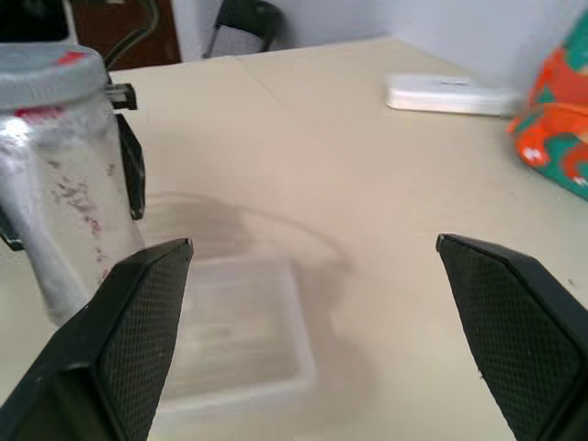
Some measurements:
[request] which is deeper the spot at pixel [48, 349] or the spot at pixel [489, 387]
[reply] The more distant is the spot at pixel [489, 387].
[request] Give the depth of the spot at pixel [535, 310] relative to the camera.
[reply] Approximately 6.4 centimetres.
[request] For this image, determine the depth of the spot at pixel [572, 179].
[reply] Somewhere near 43.2 centimetres.
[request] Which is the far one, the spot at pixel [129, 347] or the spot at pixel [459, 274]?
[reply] The spot at pixel [459, 274] is further away.
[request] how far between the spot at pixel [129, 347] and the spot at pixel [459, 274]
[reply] That's roughly 7.7 centimetres.
